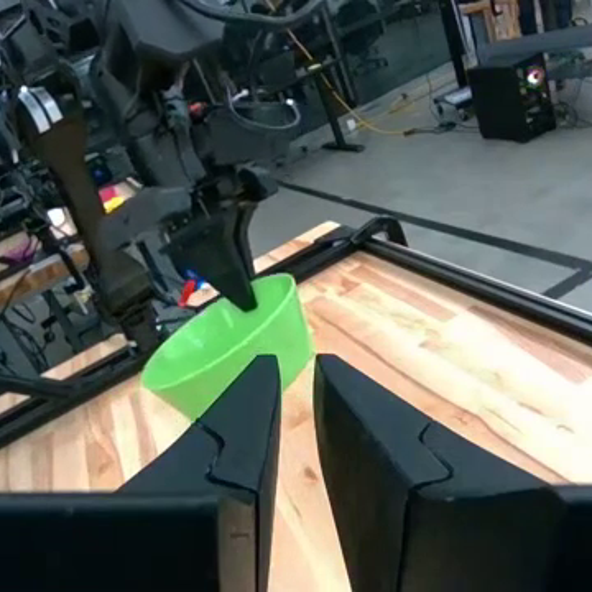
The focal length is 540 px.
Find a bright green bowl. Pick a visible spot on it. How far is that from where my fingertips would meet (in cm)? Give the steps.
Where the fingertips would meet: at (307, 383), depth: about 10.9 cm
Bright green bowl: at (217, 337), depth: about 39.8 cm
Ahead = object depth - fingertip depth = 39.8 - 10.9 = 28.9 cm
Right of the fingertips: about -3.8 cm
Down from the fingertips: about 1.6 cm
Total distance = sqrt(ahead^2 + right^2 + down^2) = sqrt(28.9^2 + (-3.8)^2 + 1.6^2) = 29.2 cm
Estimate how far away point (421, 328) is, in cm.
61.6
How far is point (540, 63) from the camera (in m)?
3.090
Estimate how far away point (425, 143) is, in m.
4.033
